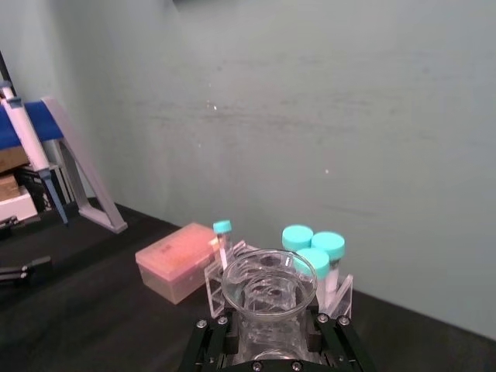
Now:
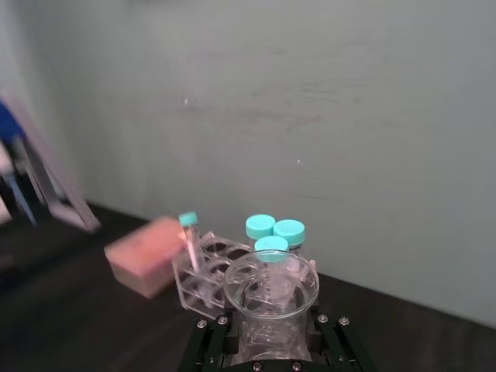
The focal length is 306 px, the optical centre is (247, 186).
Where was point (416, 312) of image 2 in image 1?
[460, 338]
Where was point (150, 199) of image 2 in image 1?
[174, 203]
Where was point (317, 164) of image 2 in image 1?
[347, 175]
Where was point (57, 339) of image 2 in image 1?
[87, 340]
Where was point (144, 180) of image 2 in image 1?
[169, 184]
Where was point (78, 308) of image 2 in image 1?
[107, 310]
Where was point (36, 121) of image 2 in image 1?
[67, 122]
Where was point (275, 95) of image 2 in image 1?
[307, 104]
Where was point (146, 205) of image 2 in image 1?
[170, 209]
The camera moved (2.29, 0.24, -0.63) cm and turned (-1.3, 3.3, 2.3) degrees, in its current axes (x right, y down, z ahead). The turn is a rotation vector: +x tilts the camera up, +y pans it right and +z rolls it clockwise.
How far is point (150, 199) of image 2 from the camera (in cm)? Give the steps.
Match in image 1: (174, 203)
Lens distortion: small
Corrected for the turn = (174, 203) rotated by (1.3, -3.3, -2.3) degrees = (156, 200)
Parallax in x = 156 - 150 = 6 px, too small to triangulate
Depth ~ 109.7 cm
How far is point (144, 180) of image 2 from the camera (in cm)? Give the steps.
Match in image 1: (169, 184)
Lens distortion: small
Corrected for the turn = (169, 184) rotated by (1.3, -3.3, -2.3) degrees = (150, 181)
Parallax in x = 150 - 144 = 6 px, too small to triangulate
Depth ~ 107.0 cm
